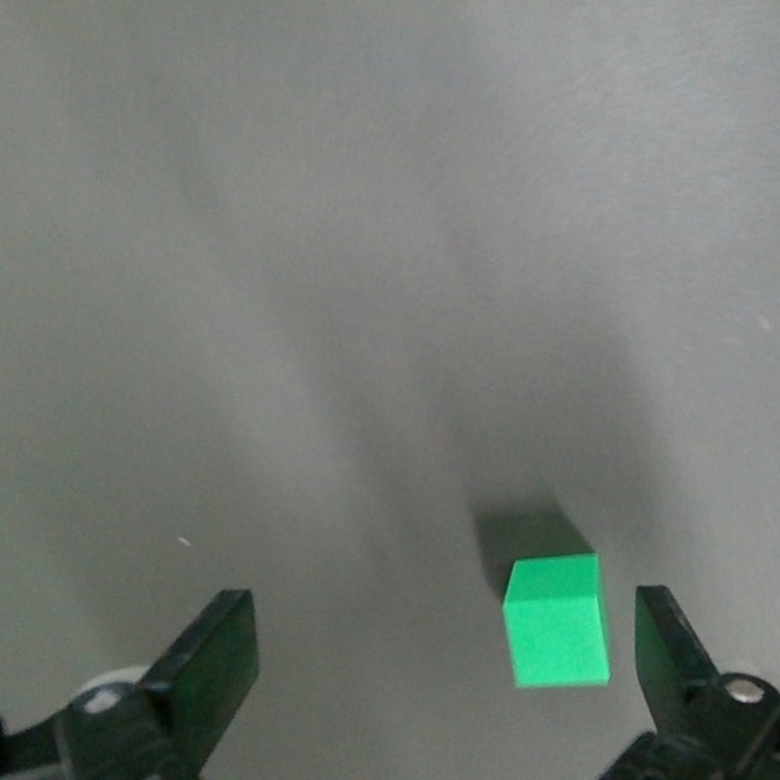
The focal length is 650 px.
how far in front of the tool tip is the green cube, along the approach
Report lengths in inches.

2.6 inches

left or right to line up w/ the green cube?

right

